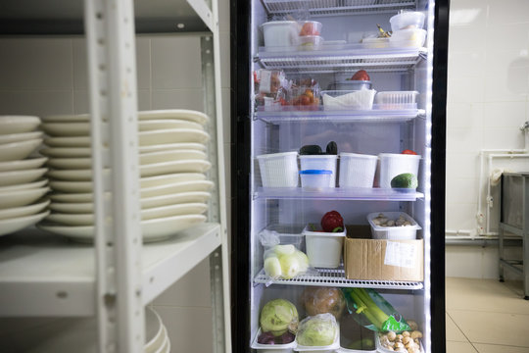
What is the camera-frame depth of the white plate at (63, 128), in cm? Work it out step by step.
Opposite edges: (42, 128), (90, 128)
Physical size across the line of sight ≈ 7.8 cm
Apparent size = 90 − 42 = 48 px
Focal length ≈ 440 px
Distance = focal length × physical size / apparent size = 440 × 7.8 / 48 = 71.5 cm
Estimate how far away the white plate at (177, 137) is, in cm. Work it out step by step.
Opposite edges: (138, 137), (208, 135)
Physical size across the line of sight ≈ 12.1 cm
Apparent size = √((208 − 138)² + (137 − 135)²) = 70 px
Distance = focal length × physical size / apparent size = 440 × 12.1 / 70 = 76.1 cm
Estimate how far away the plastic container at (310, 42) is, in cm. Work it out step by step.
Opposite edges: (299, 43), (322, 42)
Physical size across the line of sight ≈ 9.9 cm
Apparent size = √((322 − 299)² + (43 − 42)²) = 23 px
Distance = focal length × physical size / apparent size = 440 × 9.9 / 23 = 189.4 cm
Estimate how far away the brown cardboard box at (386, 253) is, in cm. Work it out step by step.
Opposite edges: (343, 253), (424, 253)
Physical size across the line of sight ≈ 33.3 cm
Apparent size = 424 − 343 = 81 px
Distance = focal length × physical size / apparent size = 440 × 33.3 / 81 = 180.9 cm
